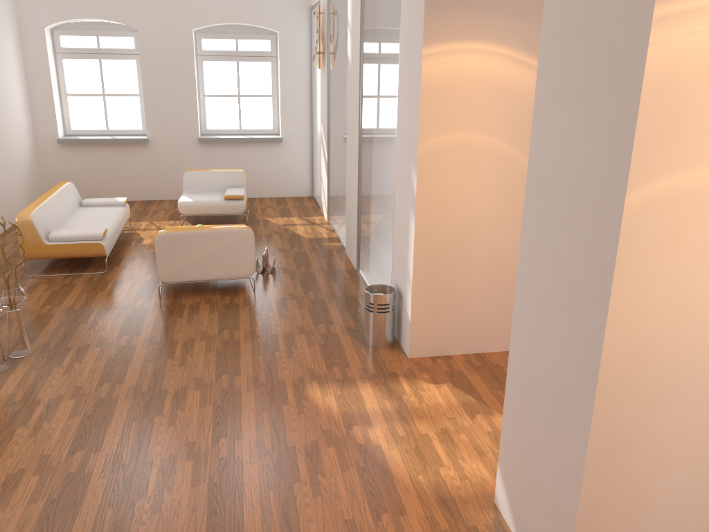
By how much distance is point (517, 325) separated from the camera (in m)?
2.79

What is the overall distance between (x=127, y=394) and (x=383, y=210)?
257 centimetres

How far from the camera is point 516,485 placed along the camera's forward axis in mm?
2870

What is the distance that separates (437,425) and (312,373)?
3.45ft

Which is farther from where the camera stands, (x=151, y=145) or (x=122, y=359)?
(x=151, y=145)

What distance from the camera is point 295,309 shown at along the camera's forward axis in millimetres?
5589

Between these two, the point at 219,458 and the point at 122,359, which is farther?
the point at 122,359

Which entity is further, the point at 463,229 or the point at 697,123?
the point at 463,229

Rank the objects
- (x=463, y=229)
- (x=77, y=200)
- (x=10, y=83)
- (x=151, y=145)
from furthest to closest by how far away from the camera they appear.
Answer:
(x=151, y=145)
(x=10, y=83)
(x=77, y=200)
(x=463, y=229)

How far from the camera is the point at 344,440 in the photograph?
365cm

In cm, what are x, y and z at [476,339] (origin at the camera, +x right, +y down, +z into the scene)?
(94, 57, 475)

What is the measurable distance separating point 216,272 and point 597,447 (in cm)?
423

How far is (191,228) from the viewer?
5.69 meters

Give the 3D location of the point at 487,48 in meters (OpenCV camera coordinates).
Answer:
(0.89, -1.44, 4.08)

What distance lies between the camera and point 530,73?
4.19 metres

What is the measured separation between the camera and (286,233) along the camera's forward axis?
26.8 ft

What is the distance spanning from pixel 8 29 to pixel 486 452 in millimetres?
8644

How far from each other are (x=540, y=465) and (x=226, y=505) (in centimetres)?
156

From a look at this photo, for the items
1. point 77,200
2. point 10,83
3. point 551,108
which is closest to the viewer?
point 551,108

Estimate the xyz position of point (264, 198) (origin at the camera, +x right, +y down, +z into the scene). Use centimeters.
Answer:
(-150, -113, 1027)

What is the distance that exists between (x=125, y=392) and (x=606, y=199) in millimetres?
3352

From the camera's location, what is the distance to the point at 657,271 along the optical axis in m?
2.07

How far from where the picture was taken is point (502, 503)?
3.05 metres
